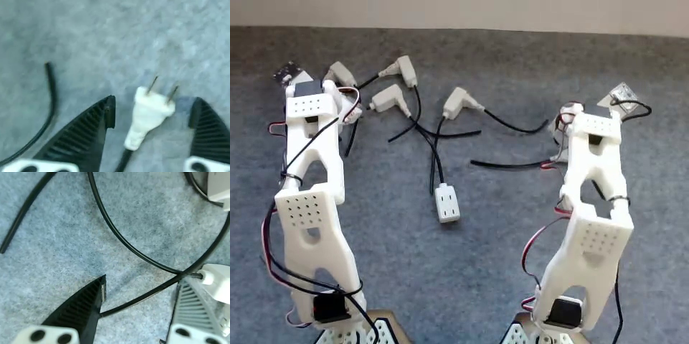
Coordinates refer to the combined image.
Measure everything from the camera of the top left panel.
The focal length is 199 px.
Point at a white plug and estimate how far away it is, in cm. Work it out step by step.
Pixel: (149, 113)
Edge pixels: (132, 110), (165, 118)
Size in the image = √((165 - 132)² + (118 - 110)²) = 34 px
Physical size ≈ 2.0 cm
Depth = focal length · physical size / size in the image = 199 · 2.0 / 34 = 11.7 cm
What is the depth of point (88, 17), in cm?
12.1
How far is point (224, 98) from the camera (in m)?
0.116
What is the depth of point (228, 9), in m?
0.106
